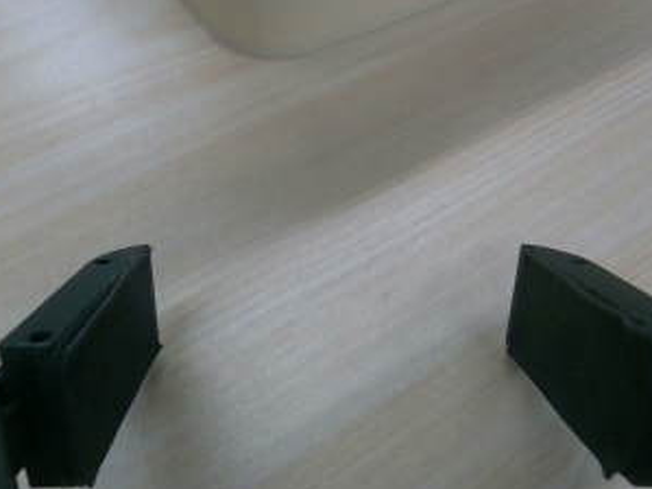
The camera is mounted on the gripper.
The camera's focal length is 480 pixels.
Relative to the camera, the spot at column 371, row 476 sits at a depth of 9.7 cm.
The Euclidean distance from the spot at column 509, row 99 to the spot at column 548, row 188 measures 3.3 cm.
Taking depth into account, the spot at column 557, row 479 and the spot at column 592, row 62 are 12.8 cm apart.
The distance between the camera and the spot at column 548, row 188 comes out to 13.3 cm.
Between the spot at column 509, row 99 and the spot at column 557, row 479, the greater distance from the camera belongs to the spot at column 509, row 99.
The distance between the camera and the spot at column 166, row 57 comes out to 14.9 cm.
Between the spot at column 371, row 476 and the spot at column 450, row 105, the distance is 10.5 cm.
